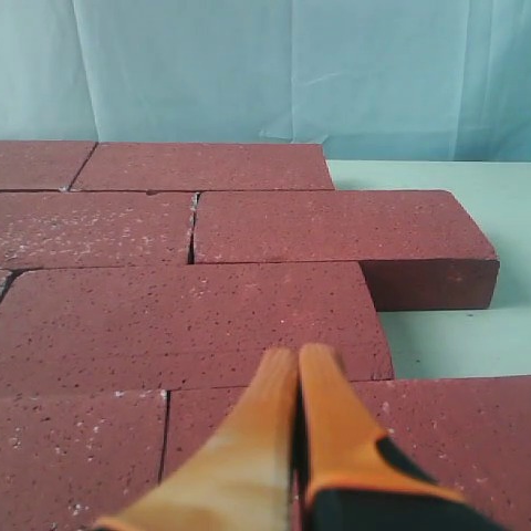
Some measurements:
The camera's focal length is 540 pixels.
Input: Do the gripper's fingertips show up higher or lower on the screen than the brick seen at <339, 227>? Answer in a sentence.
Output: The gripper's fingertips are lower in the picture.
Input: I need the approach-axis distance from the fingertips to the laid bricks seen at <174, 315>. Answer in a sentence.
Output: The fingertips would draw even with the laid bricks seen at <174, 315> after a forward move of 206 millimetres.
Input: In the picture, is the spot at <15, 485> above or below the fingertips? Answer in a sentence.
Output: The spot at <15, 485> appears below the fingertips in the picture.
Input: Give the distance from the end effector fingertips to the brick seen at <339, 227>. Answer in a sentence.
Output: The straight-line distance between the gripper tips and the brick seen at <339, 227> is 333 millimetres.
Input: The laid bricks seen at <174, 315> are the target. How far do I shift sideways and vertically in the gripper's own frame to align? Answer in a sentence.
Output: Aligning the claw with the laid bricks seen at <174, 315> in gripper coordinates takes 79 millimetres to the left and 92 millimetres down.
